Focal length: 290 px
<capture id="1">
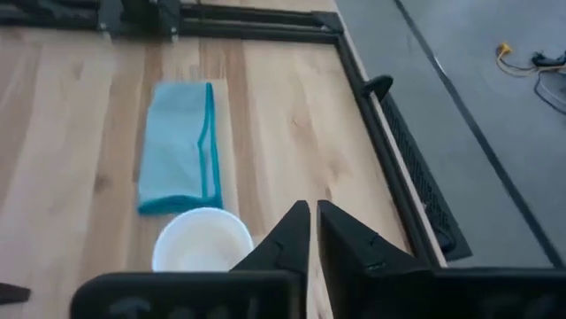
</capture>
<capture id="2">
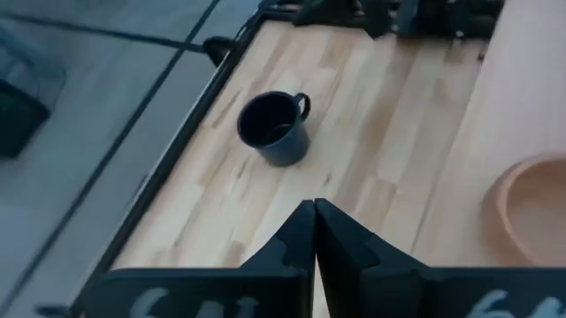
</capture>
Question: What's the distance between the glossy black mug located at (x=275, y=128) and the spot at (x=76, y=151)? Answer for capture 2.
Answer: A string stretched from the glossy black mug located at (x=275, y=128) to the spot at (x=76, y=151) would measure 216.3cm.

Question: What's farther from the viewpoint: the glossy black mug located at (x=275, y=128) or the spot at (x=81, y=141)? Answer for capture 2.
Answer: Of the glossy black mug located at (x=275, y=128) and the spot at (x=81, y=141), the more remote from the camera is the spot at (x=81, y=141).

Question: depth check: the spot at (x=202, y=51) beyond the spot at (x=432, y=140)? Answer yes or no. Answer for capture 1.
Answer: no

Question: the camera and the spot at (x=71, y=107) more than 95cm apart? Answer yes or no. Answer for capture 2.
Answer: yes

